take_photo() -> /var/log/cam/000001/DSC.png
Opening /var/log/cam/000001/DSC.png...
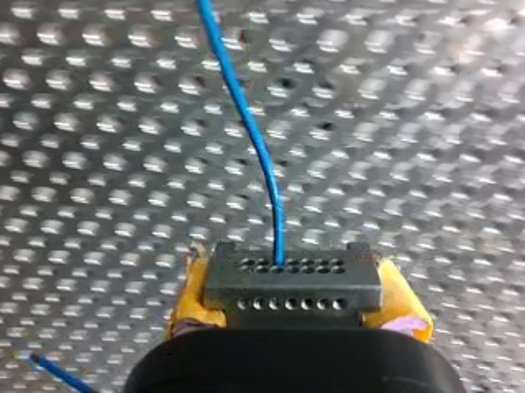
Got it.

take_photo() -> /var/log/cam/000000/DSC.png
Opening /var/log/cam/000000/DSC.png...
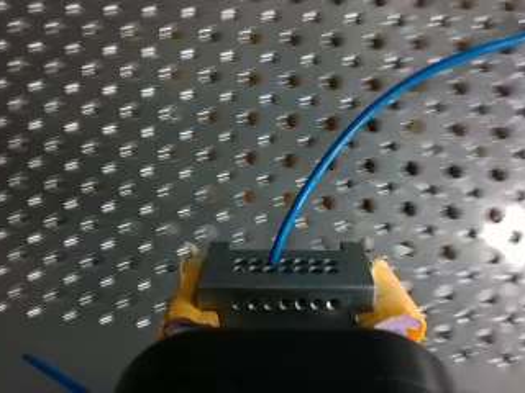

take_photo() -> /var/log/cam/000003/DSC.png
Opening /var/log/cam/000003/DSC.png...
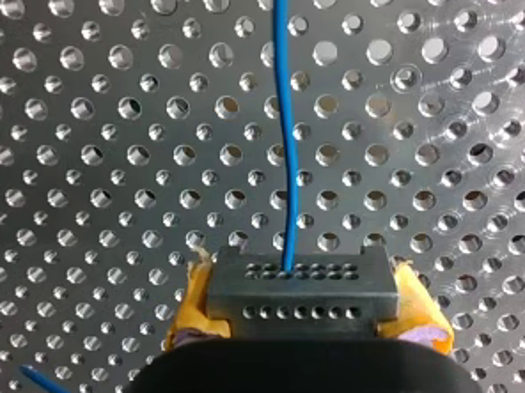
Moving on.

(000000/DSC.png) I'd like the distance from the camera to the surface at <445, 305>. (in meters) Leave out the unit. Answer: 0.238
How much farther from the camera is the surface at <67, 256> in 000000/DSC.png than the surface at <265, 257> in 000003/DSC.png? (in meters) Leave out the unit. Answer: 0.137
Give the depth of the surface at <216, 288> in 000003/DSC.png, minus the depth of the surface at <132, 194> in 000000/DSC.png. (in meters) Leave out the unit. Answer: -0.141
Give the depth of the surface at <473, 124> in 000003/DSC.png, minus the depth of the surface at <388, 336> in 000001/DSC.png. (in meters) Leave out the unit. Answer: 0.121
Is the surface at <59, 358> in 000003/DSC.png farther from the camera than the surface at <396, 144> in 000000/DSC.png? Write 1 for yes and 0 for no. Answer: 1
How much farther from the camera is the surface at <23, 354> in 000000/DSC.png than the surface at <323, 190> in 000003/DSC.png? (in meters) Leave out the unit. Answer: 0.044
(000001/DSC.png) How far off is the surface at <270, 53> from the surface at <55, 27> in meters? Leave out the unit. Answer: 0.096
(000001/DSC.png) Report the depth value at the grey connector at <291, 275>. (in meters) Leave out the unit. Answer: 0.116
